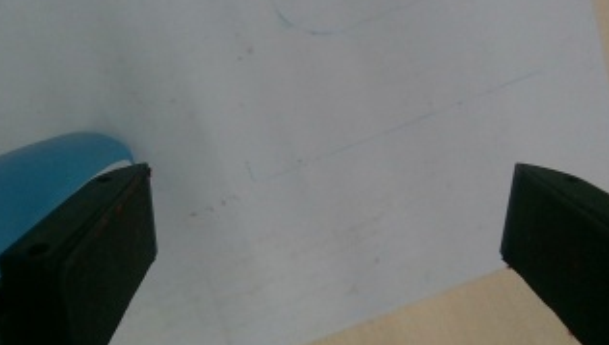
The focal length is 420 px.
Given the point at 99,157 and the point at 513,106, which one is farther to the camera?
the point at 513,106

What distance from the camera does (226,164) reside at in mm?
272

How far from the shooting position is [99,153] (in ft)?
0.728

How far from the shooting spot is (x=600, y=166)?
307 mm

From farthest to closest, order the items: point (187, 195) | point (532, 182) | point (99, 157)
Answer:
point (187, 195)
point (99, 157)
point (532, 182)

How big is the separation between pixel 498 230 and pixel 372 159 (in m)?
0.108

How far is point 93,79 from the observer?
0.827 feet

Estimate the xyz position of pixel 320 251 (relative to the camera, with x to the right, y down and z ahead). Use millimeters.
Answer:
(11, 54, 291)

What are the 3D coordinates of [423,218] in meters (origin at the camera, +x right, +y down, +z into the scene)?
(0.082, 0.032, 0.297)

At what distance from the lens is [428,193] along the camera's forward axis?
29.4cm

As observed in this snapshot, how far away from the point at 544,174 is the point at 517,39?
234 mm

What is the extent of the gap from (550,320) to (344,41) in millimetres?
265

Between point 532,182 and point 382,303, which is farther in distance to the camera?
point 382,303

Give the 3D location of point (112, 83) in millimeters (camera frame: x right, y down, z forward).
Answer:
(-119, -55, 254)

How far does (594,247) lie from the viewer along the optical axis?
0.239 feet

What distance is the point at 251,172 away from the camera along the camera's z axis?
275 millimetres

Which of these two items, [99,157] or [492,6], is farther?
[492,6]

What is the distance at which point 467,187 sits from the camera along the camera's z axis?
29.7 centimetres

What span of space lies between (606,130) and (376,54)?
0.176m

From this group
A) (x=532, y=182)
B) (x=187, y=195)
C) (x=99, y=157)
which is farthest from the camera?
(x=187, y=195)

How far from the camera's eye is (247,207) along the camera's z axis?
27.9 centimetres

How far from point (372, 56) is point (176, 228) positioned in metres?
0.171

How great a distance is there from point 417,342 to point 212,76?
0.241 m
